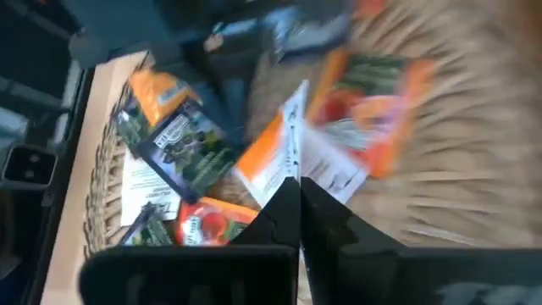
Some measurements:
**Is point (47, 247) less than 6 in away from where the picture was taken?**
No

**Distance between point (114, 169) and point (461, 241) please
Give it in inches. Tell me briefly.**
My estimate is 11.9 in.

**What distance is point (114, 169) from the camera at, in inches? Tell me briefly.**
Depth: 11.2 in.

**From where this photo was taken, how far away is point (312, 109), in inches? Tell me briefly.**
It's roughly 8.1 in from the lens.

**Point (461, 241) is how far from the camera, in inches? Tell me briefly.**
I'd say 5.8 in.

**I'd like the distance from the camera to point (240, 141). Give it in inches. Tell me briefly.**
Around 8.4 in.

